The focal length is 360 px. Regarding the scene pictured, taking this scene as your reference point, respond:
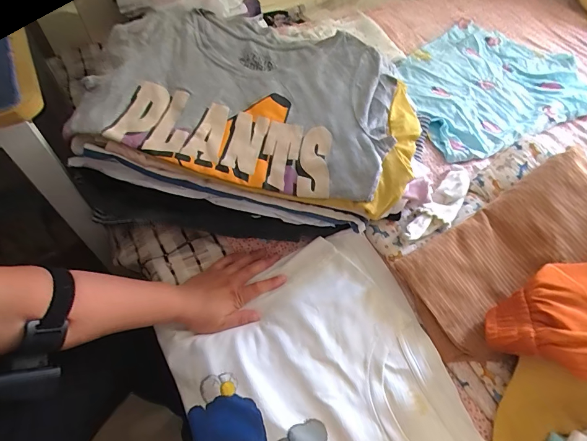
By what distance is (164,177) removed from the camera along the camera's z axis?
0.47m

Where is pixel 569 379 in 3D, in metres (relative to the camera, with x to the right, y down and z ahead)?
(0.301, 0.173, 0.398)

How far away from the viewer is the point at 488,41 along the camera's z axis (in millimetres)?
823

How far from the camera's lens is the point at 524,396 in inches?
15.90

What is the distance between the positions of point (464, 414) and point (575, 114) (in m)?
0.63

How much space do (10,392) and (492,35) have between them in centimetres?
108.0

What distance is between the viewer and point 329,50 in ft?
1.79

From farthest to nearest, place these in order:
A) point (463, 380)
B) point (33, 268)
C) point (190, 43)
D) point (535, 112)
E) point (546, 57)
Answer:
point (546, 57)
point (535, 112)
point (190, 43)
point (463, 380)
point (33, 268)

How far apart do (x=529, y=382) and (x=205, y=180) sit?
0.45 m

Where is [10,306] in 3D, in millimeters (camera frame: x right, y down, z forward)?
(-238, 72, 311)

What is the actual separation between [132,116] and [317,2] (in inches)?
24.18

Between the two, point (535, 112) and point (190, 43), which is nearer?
point (190, 43)

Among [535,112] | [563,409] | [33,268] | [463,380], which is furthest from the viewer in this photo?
[535,112]

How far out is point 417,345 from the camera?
449mm

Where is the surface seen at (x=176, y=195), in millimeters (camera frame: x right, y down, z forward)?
(-155, -33, 485)

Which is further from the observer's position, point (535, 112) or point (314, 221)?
point (535, 112)

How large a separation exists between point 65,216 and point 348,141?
432 millimetres

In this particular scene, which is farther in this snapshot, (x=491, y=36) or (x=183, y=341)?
(x=491, y=36)

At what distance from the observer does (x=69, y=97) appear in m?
0.69

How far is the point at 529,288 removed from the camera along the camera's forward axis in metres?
0.41

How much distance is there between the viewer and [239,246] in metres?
0.55

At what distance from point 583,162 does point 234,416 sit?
58.3 centimetres

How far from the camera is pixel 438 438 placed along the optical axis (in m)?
0.40
